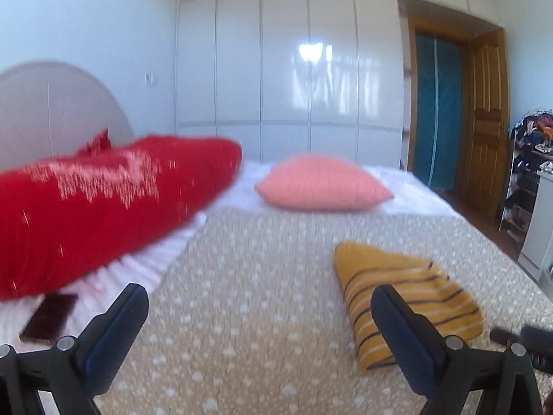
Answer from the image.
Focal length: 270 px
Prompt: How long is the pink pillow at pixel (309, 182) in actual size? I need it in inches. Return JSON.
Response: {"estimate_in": 14.6}

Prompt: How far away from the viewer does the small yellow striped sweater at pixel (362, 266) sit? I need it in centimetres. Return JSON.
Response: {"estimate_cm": 41.1}

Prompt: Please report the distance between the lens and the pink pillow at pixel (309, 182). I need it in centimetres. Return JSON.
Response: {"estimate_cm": 77.3}

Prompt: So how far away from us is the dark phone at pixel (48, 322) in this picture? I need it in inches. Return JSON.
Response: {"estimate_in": 12.5}

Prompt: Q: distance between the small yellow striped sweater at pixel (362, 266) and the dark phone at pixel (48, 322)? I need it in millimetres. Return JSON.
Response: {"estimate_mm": 555}

